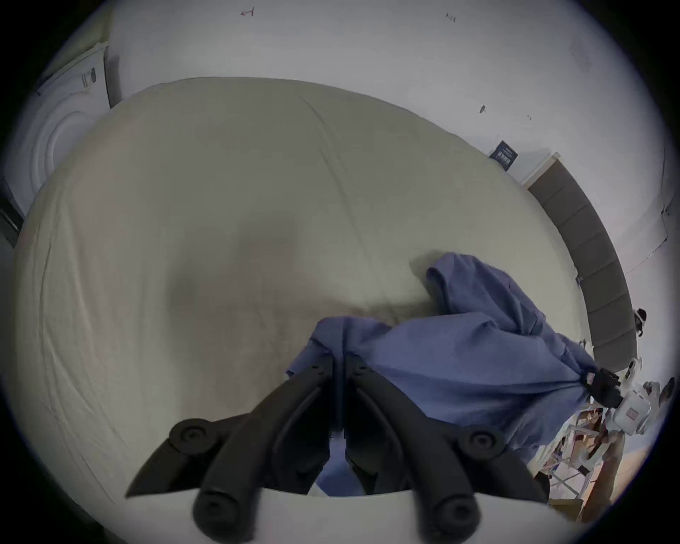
Comparing how far point (208, 414) and point (453, 138) are from the camera, the farther is point (453, 138).
Comparing point (167, 265) with point (258, 159), the nearer to the camera is point (167, 265).
Point (398, 165) lies at a distance from point (453, 138) of about 22.2 in.
Between point (258, 159) and point (208, 414), the distance is 10.7 in.
The camera is separated from point (308, 380) by 3.2 in.
